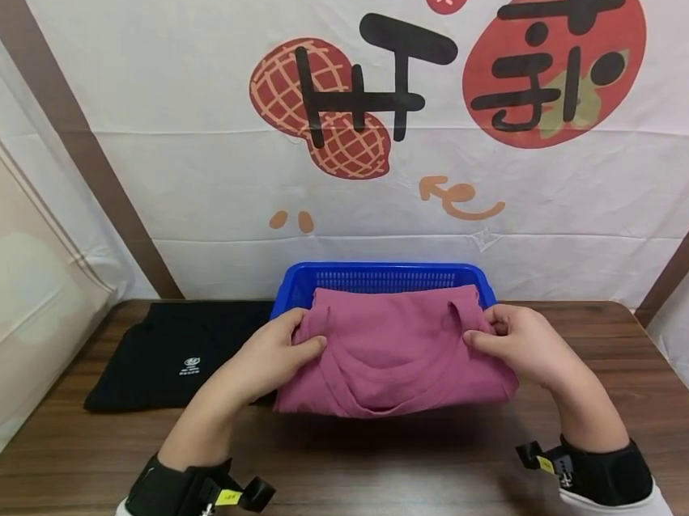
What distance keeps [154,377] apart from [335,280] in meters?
0.330

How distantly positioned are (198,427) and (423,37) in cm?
52.3

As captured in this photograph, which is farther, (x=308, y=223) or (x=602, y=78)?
(x=308, y=223)

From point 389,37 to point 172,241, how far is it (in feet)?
1.536

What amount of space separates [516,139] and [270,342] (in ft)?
1.490

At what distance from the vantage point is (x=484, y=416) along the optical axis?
570 millimetres

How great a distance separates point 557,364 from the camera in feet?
1.206

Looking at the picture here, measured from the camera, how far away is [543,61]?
0.474 meters

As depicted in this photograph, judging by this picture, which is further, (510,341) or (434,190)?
(434,190)

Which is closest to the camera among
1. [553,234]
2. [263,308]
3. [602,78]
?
[602,78]

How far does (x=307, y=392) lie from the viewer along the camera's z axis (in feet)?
1.460

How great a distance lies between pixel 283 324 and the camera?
1.458 ft

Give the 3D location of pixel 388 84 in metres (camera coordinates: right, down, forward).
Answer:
(0.057, -0.247, 0.501)

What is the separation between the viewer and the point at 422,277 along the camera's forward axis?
717 millimetres

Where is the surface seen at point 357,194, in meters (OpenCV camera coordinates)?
(0.021, -0.110, 0.613)

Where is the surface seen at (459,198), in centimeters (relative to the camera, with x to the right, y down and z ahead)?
(18.6, -10.7, 61.5)

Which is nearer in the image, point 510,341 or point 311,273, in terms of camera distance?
point 510,341

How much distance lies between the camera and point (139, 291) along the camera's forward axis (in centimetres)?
80.0

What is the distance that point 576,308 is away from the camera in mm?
739

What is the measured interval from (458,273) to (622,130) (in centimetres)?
35.2

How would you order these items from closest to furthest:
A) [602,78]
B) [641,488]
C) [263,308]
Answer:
[641,488]
[602,78]
[263,308]

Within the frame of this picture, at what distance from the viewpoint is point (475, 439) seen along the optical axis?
0.536 meters

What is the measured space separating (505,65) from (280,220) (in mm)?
401
